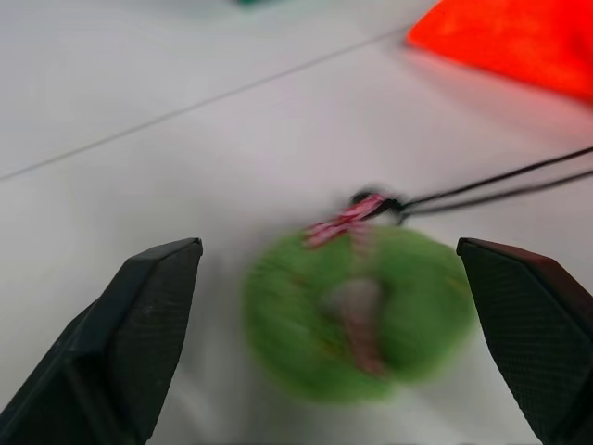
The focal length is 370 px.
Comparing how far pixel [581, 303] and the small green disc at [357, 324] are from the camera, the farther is the small green disc at [357, 324].
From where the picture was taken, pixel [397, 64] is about 22.0 centimeters away.
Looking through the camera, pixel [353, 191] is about 15.4 centimeters away.
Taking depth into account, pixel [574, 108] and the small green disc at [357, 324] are 19.0 centimeters apart.
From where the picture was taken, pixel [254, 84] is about 20.7 centimeters away.
